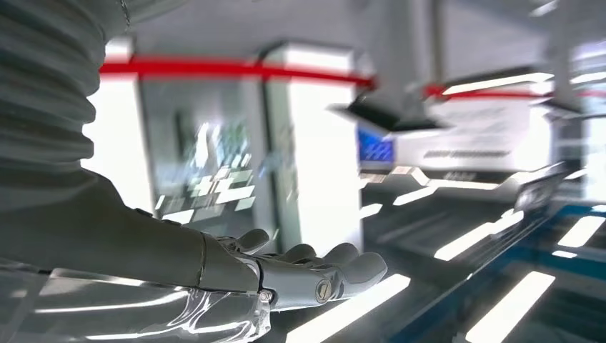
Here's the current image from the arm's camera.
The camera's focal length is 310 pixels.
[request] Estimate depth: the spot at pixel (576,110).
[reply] 2.394 m
